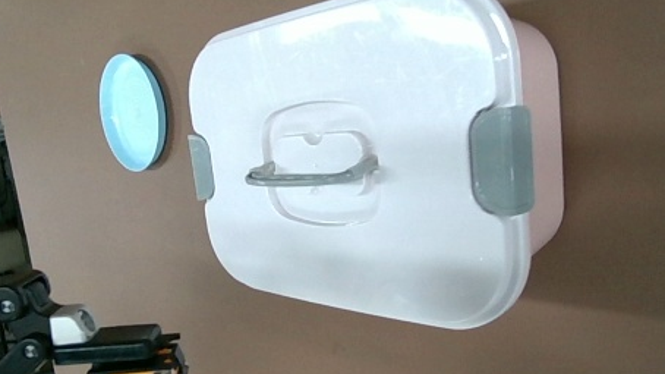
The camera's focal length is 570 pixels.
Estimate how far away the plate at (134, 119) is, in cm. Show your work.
Physical span ≈ 18.6 cm
Edge pixels: (133, 56), (133, 170)
Span in the image = 170 - 56 = 114 px
Distance = focal length * physical span / span in the image = 570 * 18.6 / 114 = 93.0 cm
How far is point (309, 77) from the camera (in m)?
0.436
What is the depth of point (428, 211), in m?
0.387
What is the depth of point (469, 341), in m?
0.567
